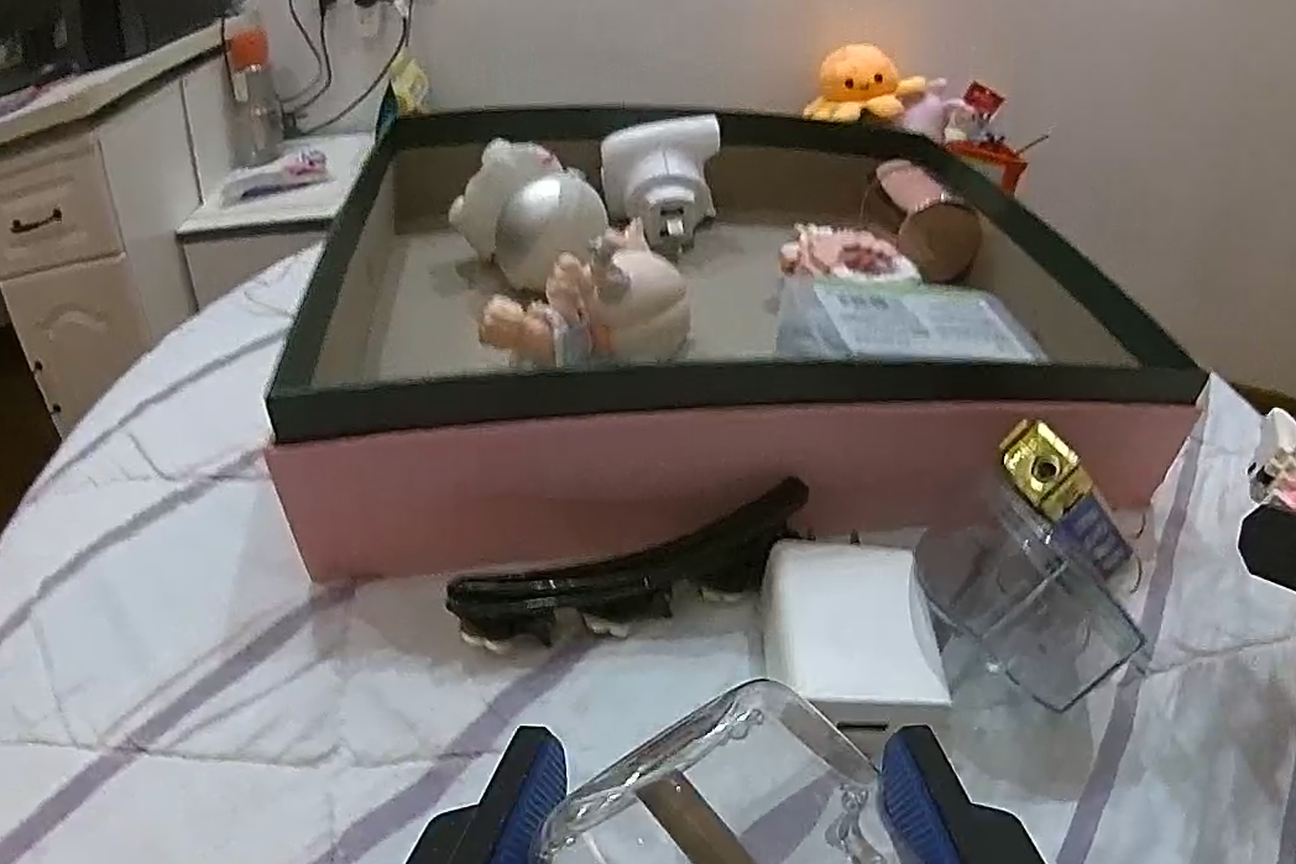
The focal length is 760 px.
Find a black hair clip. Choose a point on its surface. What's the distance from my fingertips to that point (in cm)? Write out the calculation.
Where the fingertips would meet: pixel (715, 746), depth: about 13.1 cm
Black hair clip: pixel (625, 574), depth: about 18.2 cm
Forward = object depth - fingertip depth = 18.2 - 13.1 = 5.1 cm
Right of the fingertips: about -2.2 cm
Down from the fingertips: about -2.8 cm
Straight-line distance = sqrt(forward^2 + right^2 + down^2) = sqrt(5.1^2 + (-2.2)^2 + (-2.8)^2) = 6.2 cm
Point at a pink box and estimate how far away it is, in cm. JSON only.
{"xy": [685, 476], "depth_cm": 19.0}
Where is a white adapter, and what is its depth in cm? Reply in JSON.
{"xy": [847, 631], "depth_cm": 17.3}
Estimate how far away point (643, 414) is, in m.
0.17
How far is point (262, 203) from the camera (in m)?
0.96
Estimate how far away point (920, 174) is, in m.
0.33
